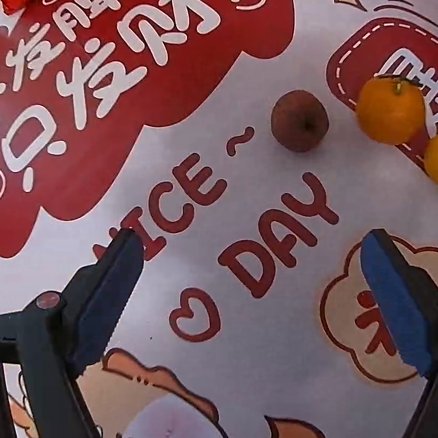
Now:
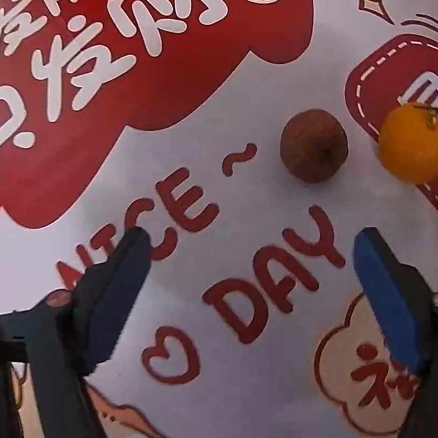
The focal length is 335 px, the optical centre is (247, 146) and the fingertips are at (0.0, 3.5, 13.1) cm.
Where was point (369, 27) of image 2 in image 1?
[345, 17]
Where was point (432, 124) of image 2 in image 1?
[397, 89]
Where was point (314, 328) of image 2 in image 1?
[317, 279]
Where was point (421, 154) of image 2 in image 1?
[390, 116]
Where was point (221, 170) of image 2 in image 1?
[226, 151]
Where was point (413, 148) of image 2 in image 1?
[383, 112]
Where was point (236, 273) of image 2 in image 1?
[245, 236]
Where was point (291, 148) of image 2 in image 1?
[280, 126]
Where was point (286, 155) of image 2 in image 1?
[277, 132]
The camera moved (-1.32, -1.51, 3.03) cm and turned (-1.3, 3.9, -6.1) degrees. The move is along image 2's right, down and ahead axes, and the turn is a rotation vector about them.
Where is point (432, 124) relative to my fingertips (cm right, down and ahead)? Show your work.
Same point in image 1: (397, 89)
Lens distortion: too large to triangulate
Estimated depth ≈ 13.2 cm
Right of the camera ≈ 8.2 cm
Down from the camera ≈ -1.0 cm
Offset = (right, down, depth) - fingertips = (8.2, -1.0, 13.2) - (0.0, 3.5, 13.1) = (8.2, -4.5, 0.1) cm
Would the fingertips close on that exact spot? no
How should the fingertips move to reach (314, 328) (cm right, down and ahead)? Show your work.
Same point in image 1: (317, 279)
Lens distortion: too large to triangulate
Estimated depth ≈ 13.5 cm
Right of the camera ≈ 3.1 cm
Down from the camera ≈ 8.3 cm
Offset = (right, down, depth) - fingertips = (3.1, 8.3, 13.5) - (0.0, 3.5, 13.1) = (3.1, 4.8, 0.4) cm
Would the fingertips close on that exact spot? no
